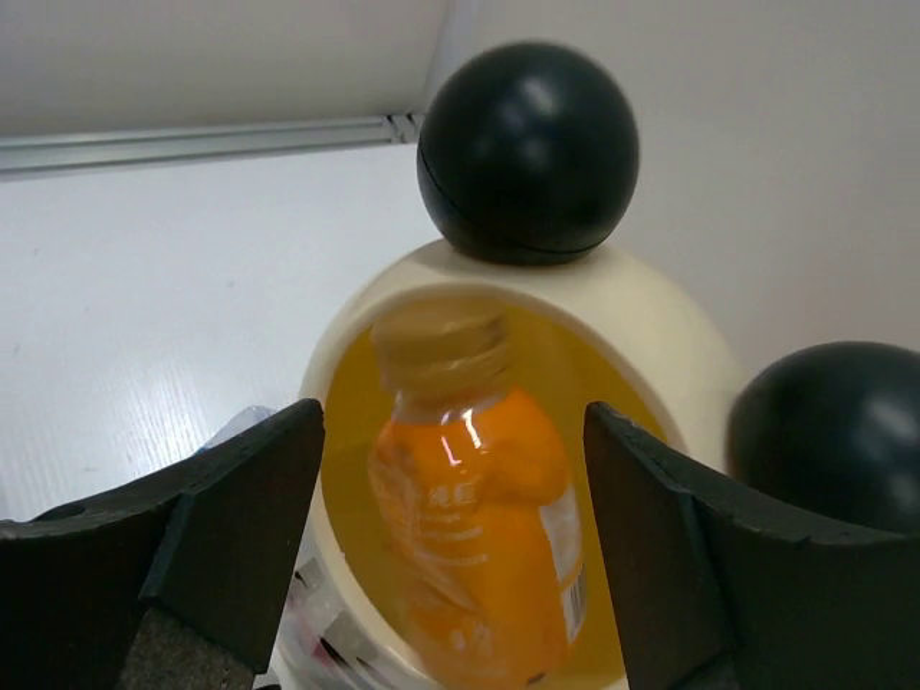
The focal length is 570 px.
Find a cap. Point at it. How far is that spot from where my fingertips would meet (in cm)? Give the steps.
Where the fingertips would meet: at (450, 413), depth ≈ 14.9 cm
Cap: at (442, 345), depth ≈ 17.5 cm
Ahead = object depth − fingertip depth = 17.5 − 14.9 = 2.6 cm
Right of the fingertips ≈ -0.4 cm
Down from the fingertips ≈ -1.8 cm
Total distance = √(ahead² + right² + down²) = √(2.6² + (-0.4)² + (-1.8)²) = 3.2 cm
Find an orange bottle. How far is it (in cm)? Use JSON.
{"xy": [470, 482], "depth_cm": 16.4}
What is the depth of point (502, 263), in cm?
18.7
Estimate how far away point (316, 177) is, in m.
0.623
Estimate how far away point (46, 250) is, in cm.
47.8
